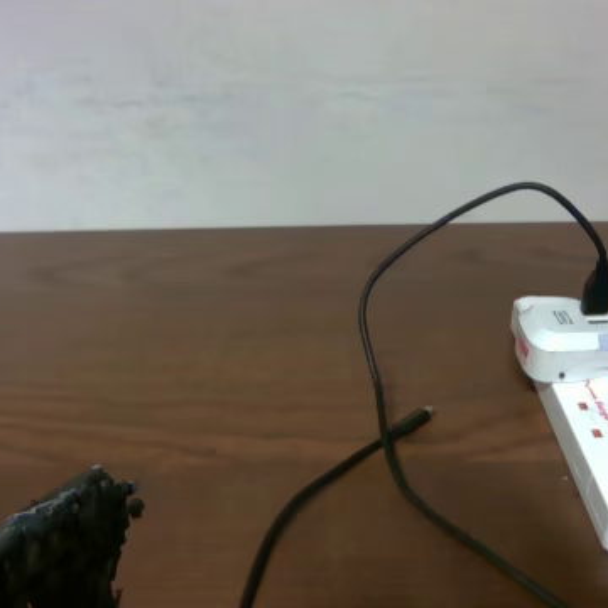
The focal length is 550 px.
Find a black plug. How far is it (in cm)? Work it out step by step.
Location: (598, 293)
Opposite edges: (597, 262), (597, 314)
Apparent size = 314 − 262 = 52 px
Real size ≈ 3.3 cm
Distance from the camera = focal length × real size ÷ apparent size = 550 × 3.3 ÷ 52 = 34.9 cm
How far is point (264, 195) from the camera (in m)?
0.596
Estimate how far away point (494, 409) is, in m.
0.355
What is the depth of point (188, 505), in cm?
29.4
